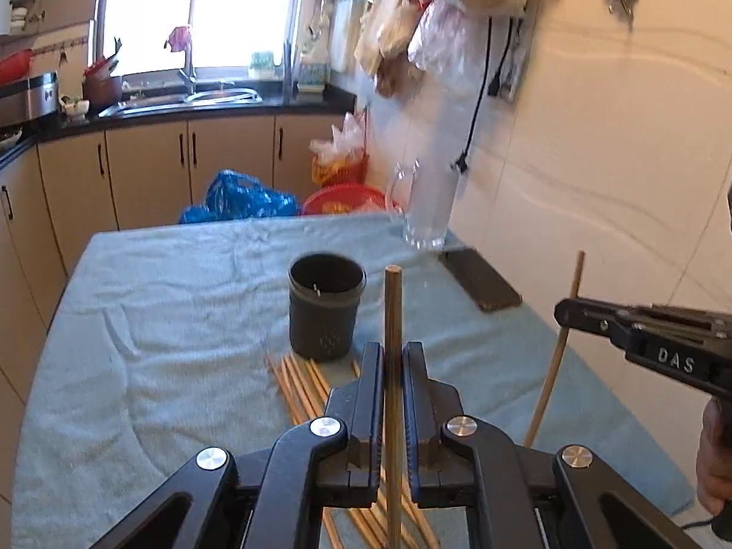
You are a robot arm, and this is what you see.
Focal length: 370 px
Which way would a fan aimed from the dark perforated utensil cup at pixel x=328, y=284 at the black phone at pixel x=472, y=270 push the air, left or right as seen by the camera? right
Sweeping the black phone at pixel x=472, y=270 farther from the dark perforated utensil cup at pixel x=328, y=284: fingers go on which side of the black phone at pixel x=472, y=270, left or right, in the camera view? left
